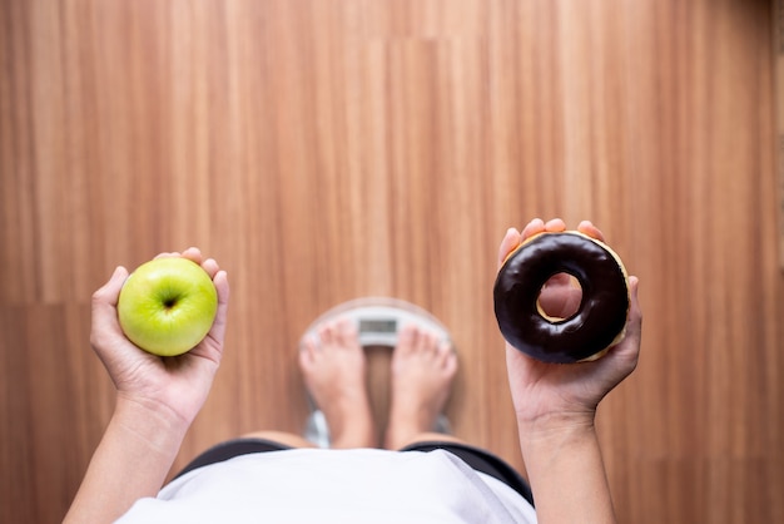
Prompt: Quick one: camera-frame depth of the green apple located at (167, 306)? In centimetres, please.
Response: 77.7 centimetres

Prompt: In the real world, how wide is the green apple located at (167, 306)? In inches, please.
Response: 2.8 inches

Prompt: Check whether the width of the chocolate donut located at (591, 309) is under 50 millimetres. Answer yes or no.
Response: no

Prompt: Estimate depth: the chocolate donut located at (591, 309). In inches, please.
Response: 28.2 inches

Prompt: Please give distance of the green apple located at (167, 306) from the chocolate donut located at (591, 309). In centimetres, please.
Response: 30.0 centimetres

